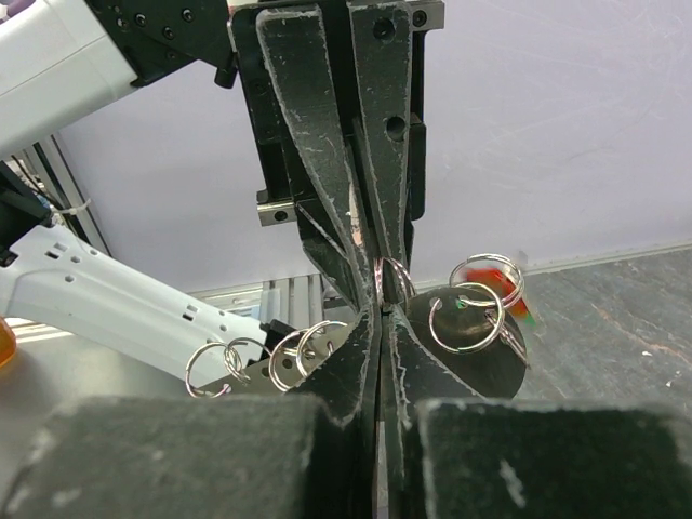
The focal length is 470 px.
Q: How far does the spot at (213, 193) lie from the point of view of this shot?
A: Looks like 66.0 centimeters.
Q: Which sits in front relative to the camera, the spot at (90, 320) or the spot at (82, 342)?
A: The closer one is the spot at (90, 320).
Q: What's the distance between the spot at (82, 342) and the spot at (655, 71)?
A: About 87.8 centimeters.
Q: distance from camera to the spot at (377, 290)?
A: Roughly 15.8 centimeters.
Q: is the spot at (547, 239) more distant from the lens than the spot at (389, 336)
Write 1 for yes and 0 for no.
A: 1
